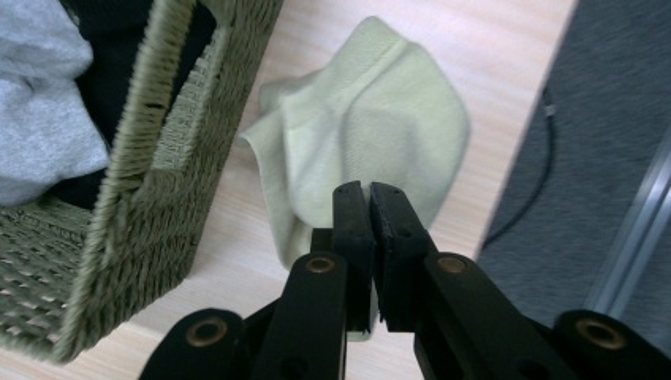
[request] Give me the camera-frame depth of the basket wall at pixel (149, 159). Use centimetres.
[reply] 15.2 centimetres
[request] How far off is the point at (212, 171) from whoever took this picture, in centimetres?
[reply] 23.5 centimetres
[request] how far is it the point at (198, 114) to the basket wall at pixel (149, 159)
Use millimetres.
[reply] 40 millimetres
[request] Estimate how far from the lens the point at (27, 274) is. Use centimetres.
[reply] 20.0 centimetres
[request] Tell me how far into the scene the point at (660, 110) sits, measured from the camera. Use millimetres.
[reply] 841 millimetres
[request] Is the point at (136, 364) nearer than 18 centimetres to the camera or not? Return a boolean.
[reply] false
